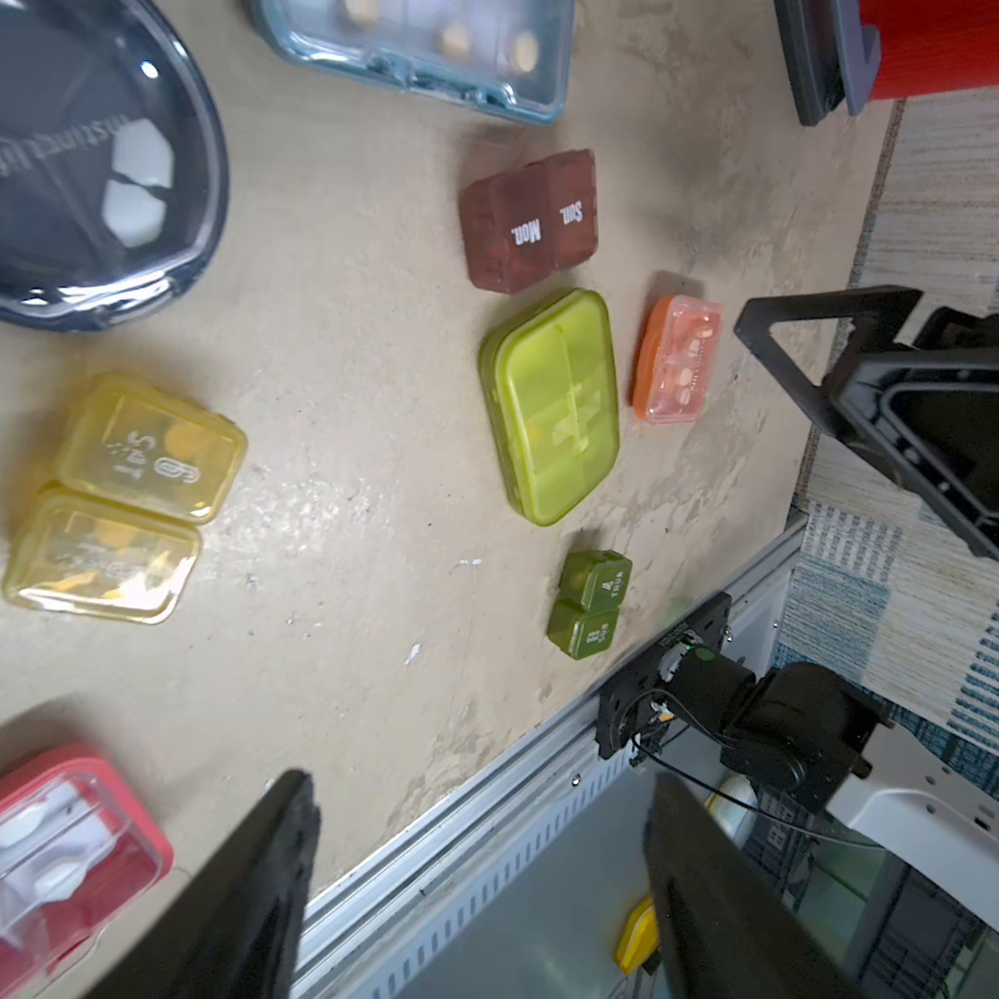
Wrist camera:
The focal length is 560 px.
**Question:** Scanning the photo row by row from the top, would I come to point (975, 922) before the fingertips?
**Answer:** no

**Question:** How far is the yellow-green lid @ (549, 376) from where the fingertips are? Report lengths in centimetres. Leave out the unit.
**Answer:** 18.1

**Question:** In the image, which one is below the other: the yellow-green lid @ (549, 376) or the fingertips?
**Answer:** the fingertips

